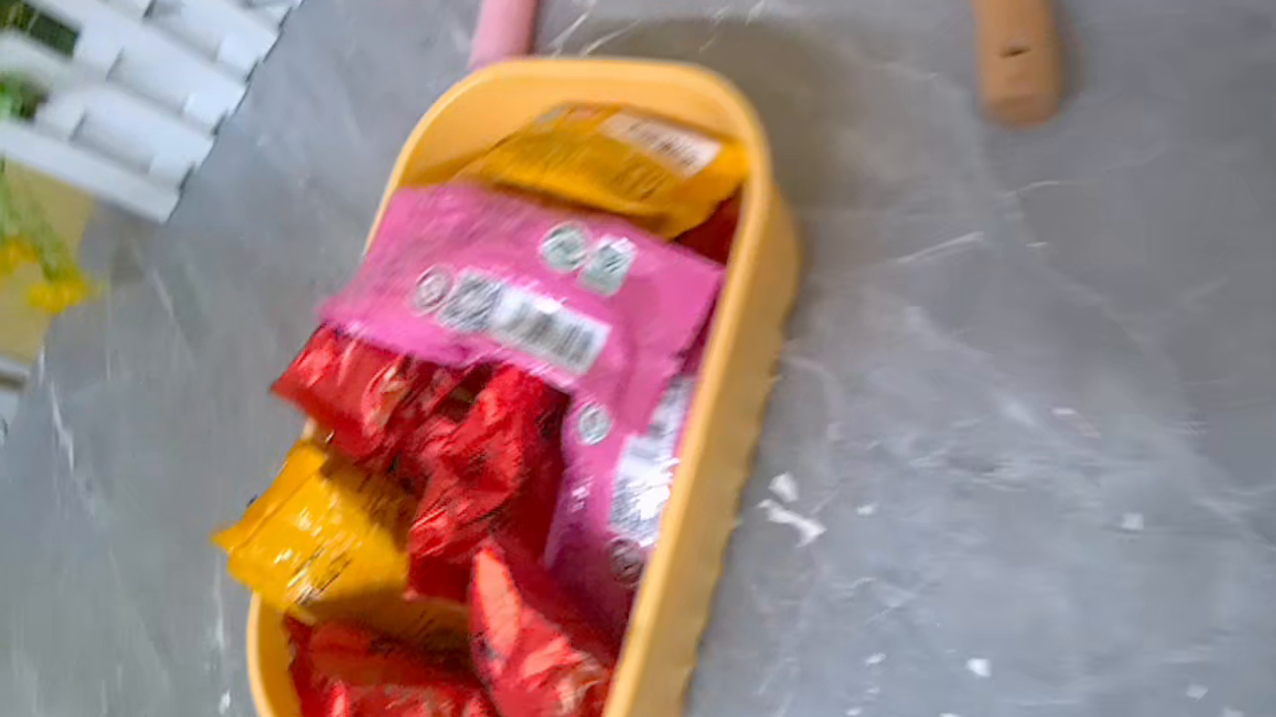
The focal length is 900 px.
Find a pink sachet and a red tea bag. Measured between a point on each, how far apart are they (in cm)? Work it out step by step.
Pink sachet: at (510, 280), depth ≈ 28.2 cm
Red tea bag: at (491, 468), depth ≈ 29.9 cm
Difference across the image ≈ 5.8 cm
Depth difference = 29.9 − 28.2 = 1.7 cm
Straight-line distance = √(difference across the image² + depth difference²) = √(5.8² + 1.7²) = 6.0 cm
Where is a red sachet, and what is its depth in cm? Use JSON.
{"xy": [393, 702], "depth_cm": 27.9}
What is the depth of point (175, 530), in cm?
46.2
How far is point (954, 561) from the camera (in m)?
0.28
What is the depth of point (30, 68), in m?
0.46
